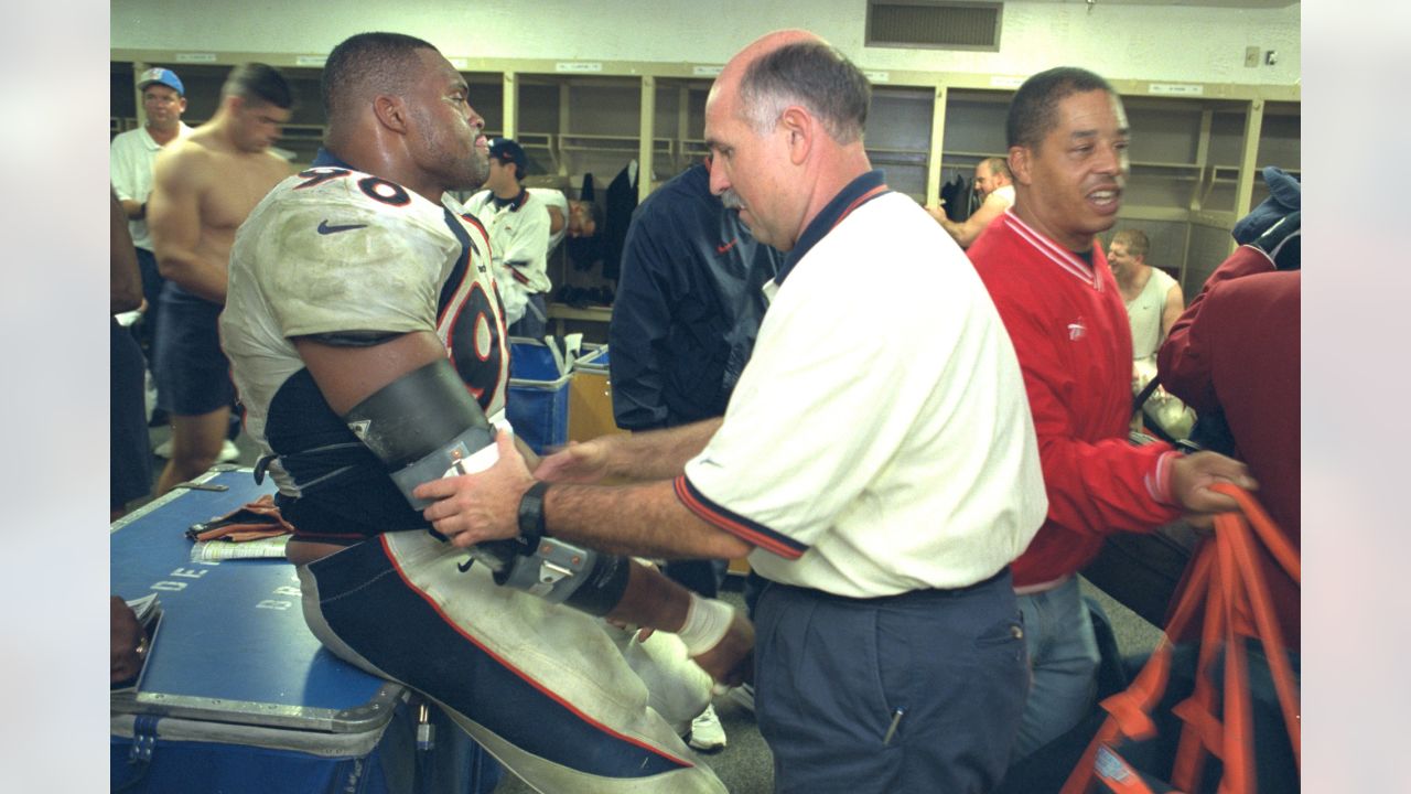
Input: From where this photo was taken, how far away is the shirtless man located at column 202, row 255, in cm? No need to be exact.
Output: 385 cm
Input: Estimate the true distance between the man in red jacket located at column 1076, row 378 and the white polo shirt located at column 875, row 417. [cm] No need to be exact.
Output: 57 cm
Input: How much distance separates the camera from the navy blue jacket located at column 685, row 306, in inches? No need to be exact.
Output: 125 in
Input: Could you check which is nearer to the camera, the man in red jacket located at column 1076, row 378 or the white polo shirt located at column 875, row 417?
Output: the white polo shirt
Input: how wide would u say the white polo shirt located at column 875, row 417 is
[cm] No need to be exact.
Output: 54 cm
